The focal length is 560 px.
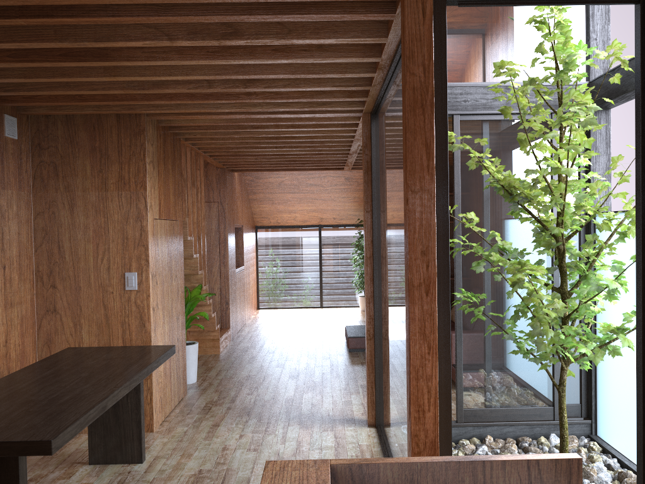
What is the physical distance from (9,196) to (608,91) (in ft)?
13.5

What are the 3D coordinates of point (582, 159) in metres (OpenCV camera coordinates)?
(1.46, -0.50, 3.25)

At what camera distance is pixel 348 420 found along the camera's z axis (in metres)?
4.26

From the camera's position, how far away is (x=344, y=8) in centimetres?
219

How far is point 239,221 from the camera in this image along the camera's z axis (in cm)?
836

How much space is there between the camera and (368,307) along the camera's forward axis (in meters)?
4.10

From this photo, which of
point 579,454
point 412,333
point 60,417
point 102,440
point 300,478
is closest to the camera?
point 300,478

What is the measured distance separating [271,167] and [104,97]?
389 cm

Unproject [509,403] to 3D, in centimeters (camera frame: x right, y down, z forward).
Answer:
(132, 118, 415)

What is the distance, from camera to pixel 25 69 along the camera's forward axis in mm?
3005

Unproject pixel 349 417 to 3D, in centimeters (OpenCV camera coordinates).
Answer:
(14, 133, 432)

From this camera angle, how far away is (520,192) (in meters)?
3.11

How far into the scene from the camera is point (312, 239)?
10.4m

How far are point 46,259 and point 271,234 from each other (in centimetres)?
647

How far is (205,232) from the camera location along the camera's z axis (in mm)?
6120

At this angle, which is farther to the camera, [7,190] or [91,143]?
[91,143]

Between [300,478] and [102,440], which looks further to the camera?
[102,440]

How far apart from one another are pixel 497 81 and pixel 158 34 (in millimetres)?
2572

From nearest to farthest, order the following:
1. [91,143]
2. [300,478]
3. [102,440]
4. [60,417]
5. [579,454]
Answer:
[300,478], [60,417], [102,440], [579,454], [91,143]

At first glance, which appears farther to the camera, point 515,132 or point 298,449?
point 515,132

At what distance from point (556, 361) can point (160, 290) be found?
9.34 ft

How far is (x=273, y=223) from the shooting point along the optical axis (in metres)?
10.3

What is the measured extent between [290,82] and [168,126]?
1.70 meters
